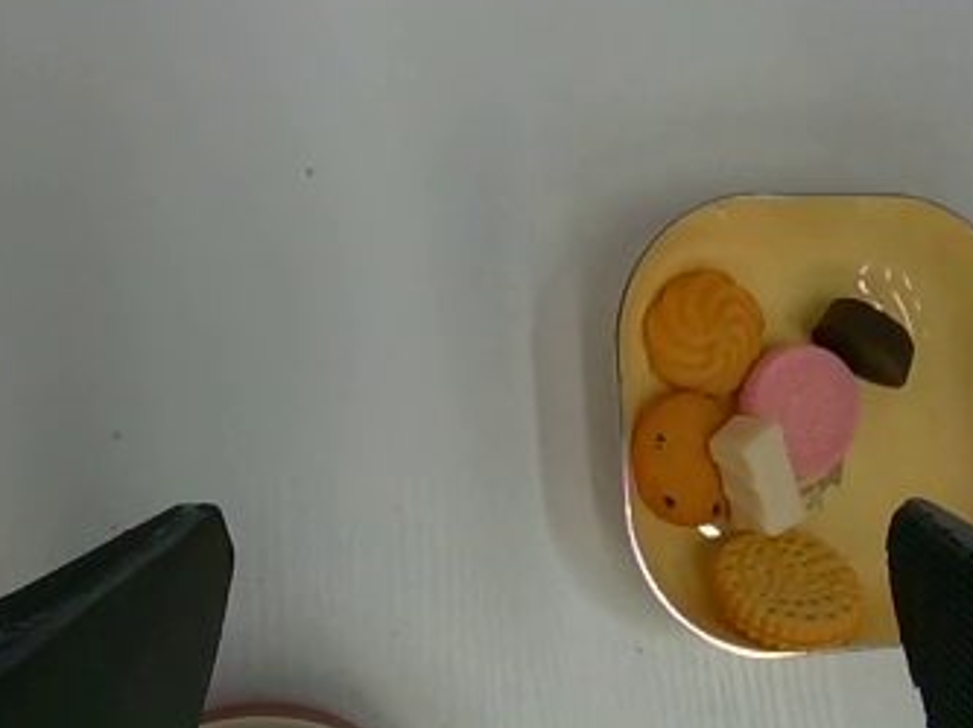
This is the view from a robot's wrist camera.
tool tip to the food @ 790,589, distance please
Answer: 22.0 cm.
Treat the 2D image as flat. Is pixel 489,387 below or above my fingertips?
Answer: Above.
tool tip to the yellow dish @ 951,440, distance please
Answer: 28.0 cm.
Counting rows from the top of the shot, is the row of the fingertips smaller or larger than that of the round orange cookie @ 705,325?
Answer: Larger.
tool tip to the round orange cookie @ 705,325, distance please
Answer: 23.2 cm.
